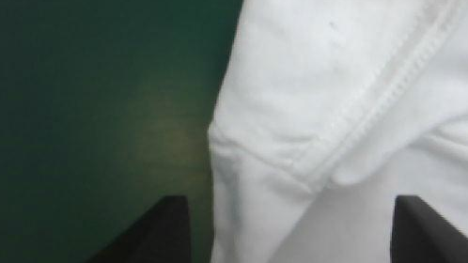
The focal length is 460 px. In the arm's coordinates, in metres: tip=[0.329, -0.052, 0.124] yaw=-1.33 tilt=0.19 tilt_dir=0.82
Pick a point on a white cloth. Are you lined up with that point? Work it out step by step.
White cloth: at (413, 56)
Where the gripper would land: (302, 195)
Offset right in the image ≈ 0.032 m
Offset up in the image ≈ 0.042 m
Image right, in the arm's axes = (cos(yaw), sin(yaw)) = (cos(-1.33), sin(-1.33)) = (0.238, -0.971)
Image up, in the arm's axes = (-sin(yaw), cos(yaw)) = (0.971, 0.238)
Move = offset right × image right + offset up × image up = 0.032 × (0.238, -0.971) + 0.042 × (0.971, 0.238) = (0.048, -0.021) m
Target = tip + move = (0.329, -0.052) + (0.048, -0.021) = (0.377, -0.073) m
Distance to move = √(0.048² + (-0.021)²) = 0.052 m
Lined up (within 0.02 m)? 0.052 ≥ 0.02, so no
